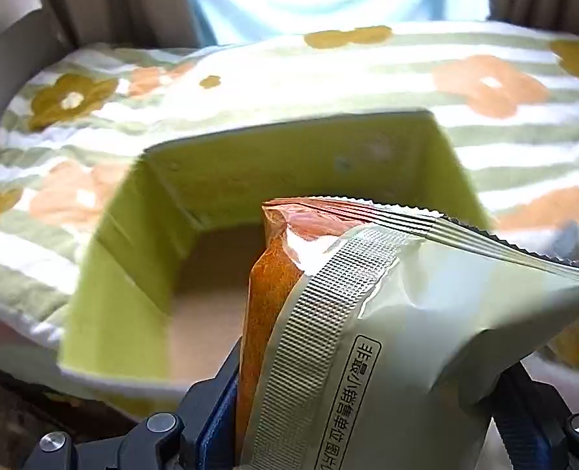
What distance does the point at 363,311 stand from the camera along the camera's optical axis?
77 mm

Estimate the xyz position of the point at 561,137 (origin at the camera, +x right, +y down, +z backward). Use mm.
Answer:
(580, -224, -709)

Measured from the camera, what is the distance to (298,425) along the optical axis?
0.260ft

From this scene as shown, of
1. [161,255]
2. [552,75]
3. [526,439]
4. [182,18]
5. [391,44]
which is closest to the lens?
[526,439]

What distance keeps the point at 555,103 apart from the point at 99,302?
1008 millimetres

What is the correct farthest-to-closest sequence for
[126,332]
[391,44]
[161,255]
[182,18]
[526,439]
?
[182,18]
[391,44]
[161,255]
[126,332]
[526,439]

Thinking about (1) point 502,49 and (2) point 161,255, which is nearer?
(2) point 161,255

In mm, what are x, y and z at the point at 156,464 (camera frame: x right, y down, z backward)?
(-28, 44, -67)

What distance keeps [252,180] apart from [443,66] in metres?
0.774

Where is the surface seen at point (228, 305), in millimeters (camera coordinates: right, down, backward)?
(-62, 69, -394)

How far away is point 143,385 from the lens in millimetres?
218

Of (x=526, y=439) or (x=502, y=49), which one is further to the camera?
(x=502, y=49)

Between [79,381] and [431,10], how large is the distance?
147.9 cm

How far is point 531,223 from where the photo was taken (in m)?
0.543

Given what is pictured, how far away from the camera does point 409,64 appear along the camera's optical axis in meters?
0.962

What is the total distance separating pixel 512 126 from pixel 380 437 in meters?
0.867

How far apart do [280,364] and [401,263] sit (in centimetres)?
3.4

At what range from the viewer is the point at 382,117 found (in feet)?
1.182

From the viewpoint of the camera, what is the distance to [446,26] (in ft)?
3.535

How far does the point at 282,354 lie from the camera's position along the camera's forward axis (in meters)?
0.083

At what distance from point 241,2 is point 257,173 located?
115.2cm

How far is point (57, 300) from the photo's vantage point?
64.0 cm

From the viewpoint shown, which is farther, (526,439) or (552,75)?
(552,75)
